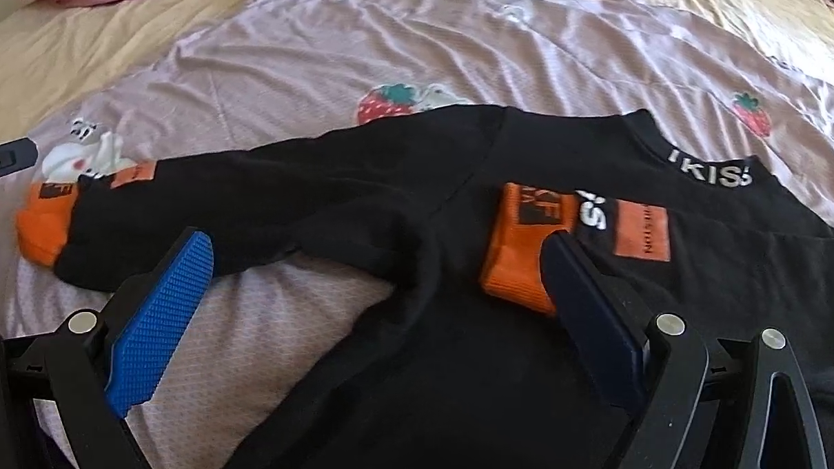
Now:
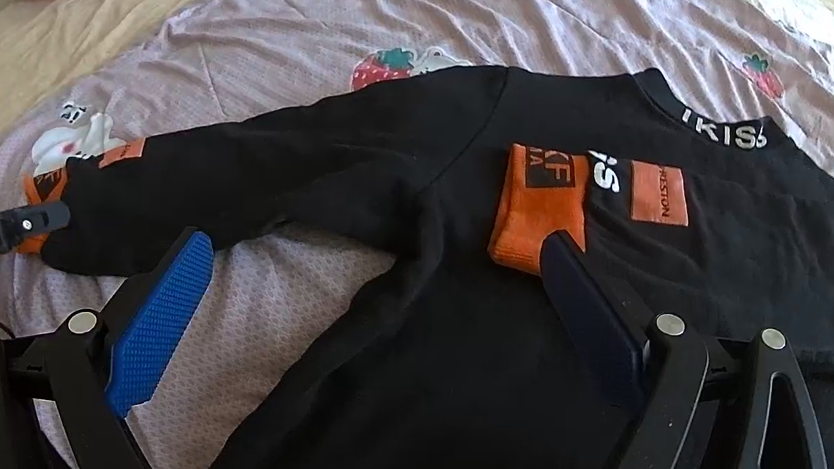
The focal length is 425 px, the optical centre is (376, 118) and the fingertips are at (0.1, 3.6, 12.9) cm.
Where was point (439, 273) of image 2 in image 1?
[435, 302]
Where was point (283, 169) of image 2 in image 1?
[290, 199]
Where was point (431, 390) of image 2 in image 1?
[425, 407]
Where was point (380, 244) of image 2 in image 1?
[380, 273]
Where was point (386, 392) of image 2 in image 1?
[384, 408]
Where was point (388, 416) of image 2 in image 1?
[385, 429]
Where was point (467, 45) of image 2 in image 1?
[467, 83]
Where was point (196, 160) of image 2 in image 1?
[204, 185]
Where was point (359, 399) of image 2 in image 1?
[359, 413]
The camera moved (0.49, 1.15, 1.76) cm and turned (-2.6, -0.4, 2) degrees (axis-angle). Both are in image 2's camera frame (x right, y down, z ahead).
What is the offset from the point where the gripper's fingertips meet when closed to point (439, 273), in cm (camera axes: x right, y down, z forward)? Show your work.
Same point in image 1: (435, 302)
Lens distortion: small
With the camera's turn undone = (435, 302) rotated by (2.6, 0.4, -2) degrees = (443, 278)
Parallax in y = 278 - 273 = 5 px, too small to triangulate
Depth ≈ 20.6 cm
Right of the camera ≈ 3.2 cm
Down from the camera ≈ 8.0 cm
Offset = (right, down, depth) - fingertips = (3.2, 8.0, 20.6) - (0.1, 3.6, 12.9) = (3.1, 4.4, 7.7) cm
Between the fingers? no
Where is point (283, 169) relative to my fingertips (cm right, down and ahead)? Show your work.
Same point in image 1: (290, 199)
Lens distortion: small
With the camera's turn undone = (290, 199) rotated by (2.6, 0.4, -2) degrees = (296, 182)
Parallax in x = 296 - 283 = 13 px
Pixels from centre = 296 - 376 = -80 px
Depth = (focal length * move right - pixels from centre * move ahead) / parallax = (425 * 0.49 - (-80) * 1.76) / 13 = (208.25 - (-140.8)) / 13 = 349.05 / 13 = 26.9 cm
Right of the camera = (x - centre x) * depth / focal length = (283 - 376) * 26.9 / 425 = -5.9 cm
Down from the camera = (y - centre y) * depth / focal length = (169 - 118) * 26.9 / 425 = 3.2 cm
Offset = (right, down, depth) - fingertips = (-5.9, 3.2, 26.9) - (0.1, 3.6, 12.9) = (-6.0, -0.4, 14.0) cm
Between the fingers? no
